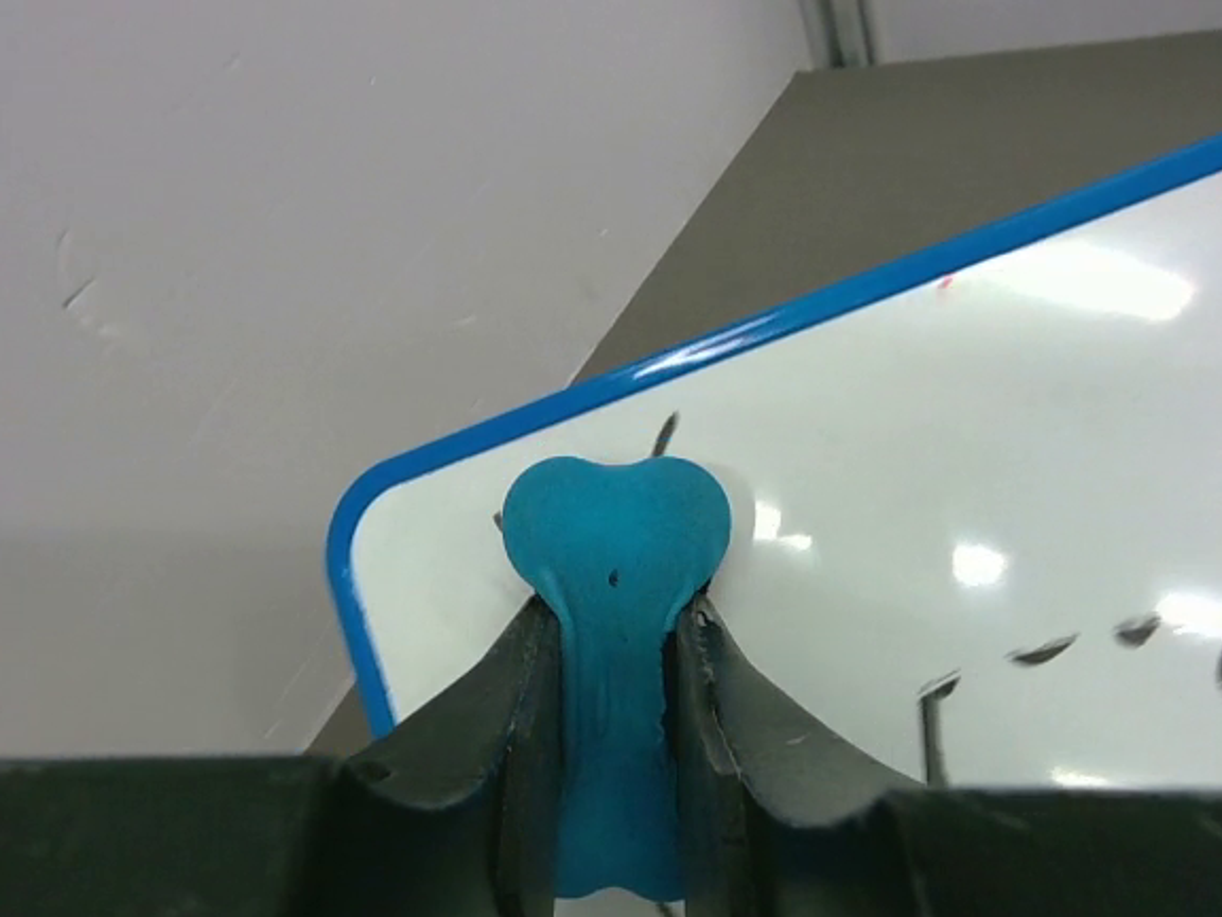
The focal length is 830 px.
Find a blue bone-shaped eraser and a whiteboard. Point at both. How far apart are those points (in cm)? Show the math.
Blue bone-shaped eraser: pixel (616, 546), depth ≈ 12.6 cm
Whiteboard: pixel (993, 455), depth ≈ 13.4 cm
Difference across the image ≈ 6.3 cm
Depth difference = 13.4 - 12.6 = 0.8 cm
Total distance = √(difference across the image² + depth difference²) = √(6.3² + 0.8²) = 6.4 cm
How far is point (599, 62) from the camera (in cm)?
37.7
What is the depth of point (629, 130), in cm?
40.2
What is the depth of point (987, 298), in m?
0.136
